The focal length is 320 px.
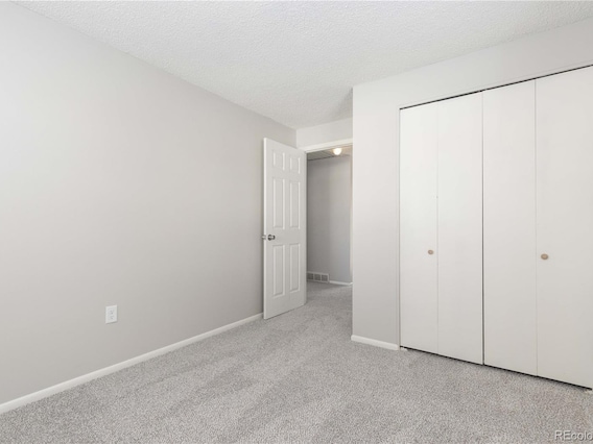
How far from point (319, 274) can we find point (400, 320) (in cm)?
321

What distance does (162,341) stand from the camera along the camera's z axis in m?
2.53

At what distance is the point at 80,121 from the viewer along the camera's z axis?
2.03m

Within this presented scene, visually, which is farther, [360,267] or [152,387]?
[360,267]

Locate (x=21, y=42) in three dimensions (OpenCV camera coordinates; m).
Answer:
(-1.57, -1.02, 1.77)

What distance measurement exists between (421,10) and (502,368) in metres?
2.39

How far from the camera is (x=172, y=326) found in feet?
8.59

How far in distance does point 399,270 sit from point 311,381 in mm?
1151

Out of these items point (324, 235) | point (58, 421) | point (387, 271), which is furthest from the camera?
point (324, 235)

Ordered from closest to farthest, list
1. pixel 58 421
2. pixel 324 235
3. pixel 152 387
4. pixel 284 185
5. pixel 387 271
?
pixel 58 421
pixel 152 387
pixel 387 271
pixel 284 185
pixel 324 235

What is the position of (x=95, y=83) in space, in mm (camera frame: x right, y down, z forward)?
(-1353, -930, 2112)

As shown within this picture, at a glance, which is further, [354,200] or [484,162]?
[354,200]

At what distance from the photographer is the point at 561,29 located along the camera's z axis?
2.06 meters

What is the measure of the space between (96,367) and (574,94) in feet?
11.6

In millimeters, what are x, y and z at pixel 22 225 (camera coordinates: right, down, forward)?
(-1557, 21, 1772)

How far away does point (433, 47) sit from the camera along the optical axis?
7.43 ft

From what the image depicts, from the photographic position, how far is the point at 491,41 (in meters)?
2.20

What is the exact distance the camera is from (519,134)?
2.20m

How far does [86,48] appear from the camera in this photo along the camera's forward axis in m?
2.06

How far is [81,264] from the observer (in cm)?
203

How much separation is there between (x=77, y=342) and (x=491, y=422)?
2.44 meters

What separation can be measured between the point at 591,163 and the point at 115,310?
3210 mm

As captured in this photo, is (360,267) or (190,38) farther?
(360,267)
